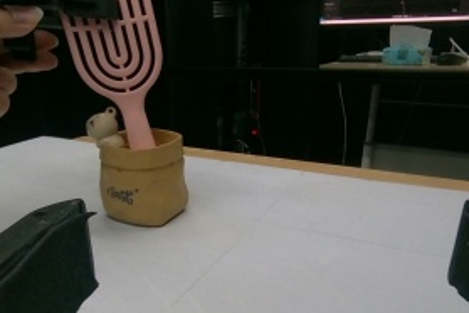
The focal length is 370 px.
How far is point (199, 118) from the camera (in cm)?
165.7
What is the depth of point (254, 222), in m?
0.344
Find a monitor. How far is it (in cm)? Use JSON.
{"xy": [399, 15], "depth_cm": 142.1}
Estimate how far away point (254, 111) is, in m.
2.076
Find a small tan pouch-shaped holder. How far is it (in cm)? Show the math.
Position in the image: (142, 182)
Edges: (101, 177), (184, 177)
Apparent size = 184 − 101 = 83 px
Actual size ≈ 7.5 cm
Depth = focal length × actual size / apparent size = 370 × 7.5 / 83 = 33.4 cm
